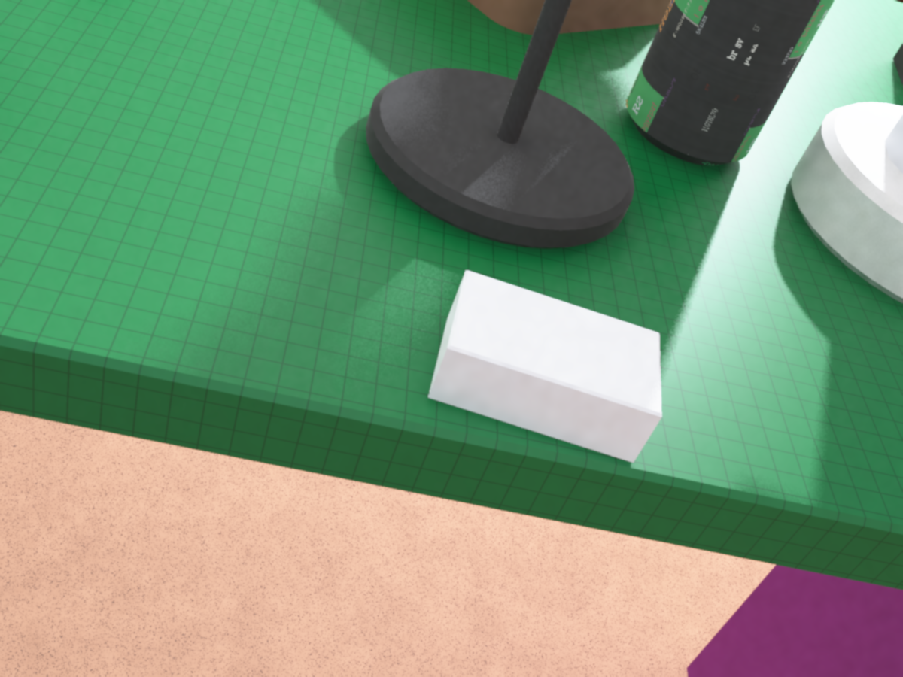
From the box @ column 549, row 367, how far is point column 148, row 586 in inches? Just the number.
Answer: 43.6
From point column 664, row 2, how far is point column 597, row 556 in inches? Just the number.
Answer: 43.0
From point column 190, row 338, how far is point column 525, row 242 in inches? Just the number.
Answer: 5.1
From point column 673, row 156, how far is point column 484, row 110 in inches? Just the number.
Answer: 4.0
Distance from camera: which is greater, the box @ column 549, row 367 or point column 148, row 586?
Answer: point column 148, row 586
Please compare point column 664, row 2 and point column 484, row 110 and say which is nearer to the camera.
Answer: point column 484, row 110
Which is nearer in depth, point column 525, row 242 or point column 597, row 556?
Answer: point column 525, row 242
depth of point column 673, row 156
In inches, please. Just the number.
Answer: 17.5
